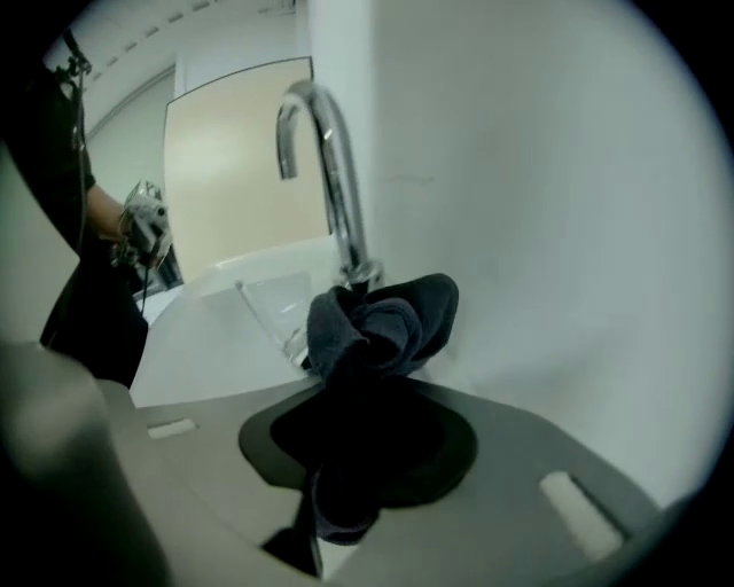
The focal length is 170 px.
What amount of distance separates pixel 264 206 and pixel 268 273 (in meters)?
0.540

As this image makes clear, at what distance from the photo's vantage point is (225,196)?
0.684 meters

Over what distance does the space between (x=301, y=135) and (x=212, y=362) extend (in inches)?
39.00

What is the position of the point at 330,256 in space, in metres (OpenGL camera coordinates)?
(-0.092, 0.089, -0.461)

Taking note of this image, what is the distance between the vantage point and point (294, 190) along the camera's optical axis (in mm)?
753

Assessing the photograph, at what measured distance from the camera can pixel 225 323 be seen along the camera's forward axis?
35.3 cm

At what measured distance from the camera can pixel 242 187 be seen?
2.271ft

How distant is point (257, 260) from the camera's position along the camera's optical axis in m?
0.496

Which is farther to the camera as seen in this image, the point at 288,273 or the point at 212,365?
the point at 288,273

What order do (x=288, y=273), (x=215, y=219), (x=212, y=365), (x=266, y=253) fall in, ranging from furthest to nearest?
1. (x=215, y=219)
2. (x=266, y=253)
3. (x=288, y=273)
4. (x=212, y=365)

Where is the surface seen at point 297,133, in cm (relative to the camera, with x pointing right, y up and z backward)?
(-33.2, 76.9, -65.2)

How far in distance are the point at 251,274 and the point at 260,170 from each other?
63.0 cm

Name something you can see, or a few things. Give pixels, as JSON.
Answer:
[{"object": "bunched cloth", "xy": [383, 326]}]

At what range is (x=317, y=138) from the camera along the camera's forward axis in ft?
2.212

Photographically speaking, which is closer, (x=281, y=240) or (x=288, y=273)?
(x=288, y=273)

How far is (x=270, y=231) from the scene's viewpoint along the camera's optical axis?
0.796 metres

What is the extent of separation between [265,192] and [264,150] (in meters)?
0.218

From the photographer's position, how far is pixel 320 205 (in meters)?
0.802
